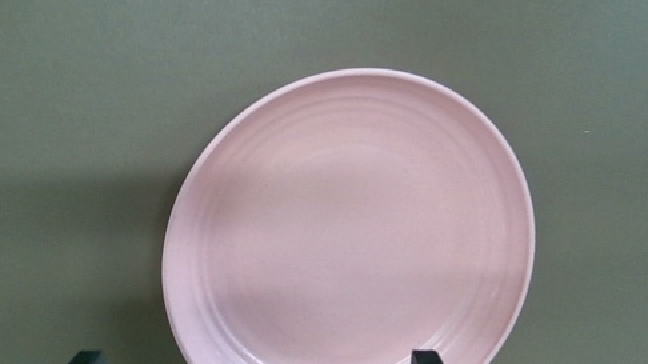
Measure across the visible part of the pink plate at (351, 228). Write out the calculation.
Real span ~ 19.7 cm
Edges: (185, 357), (510, 148)
Span in pixels = sqrt((510 - 185)**2 + (357 - 148)**2) = 386 px
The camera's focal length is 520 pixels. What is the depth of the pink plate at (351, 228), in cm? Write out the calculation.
Distance = focal length * real span / span in pixels = 520 * 19.7 / 386 = 26.5 cm
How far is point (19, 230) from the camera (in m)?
0.249
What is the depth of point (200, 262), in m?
0.264
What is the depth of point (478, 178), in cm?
28.3
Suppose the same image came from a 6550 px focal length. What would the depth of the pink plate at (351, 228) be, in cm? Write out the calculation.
Distance = focal length * real span / span in pixels = 6550 * 19.7 / 386 = 334.3 cm
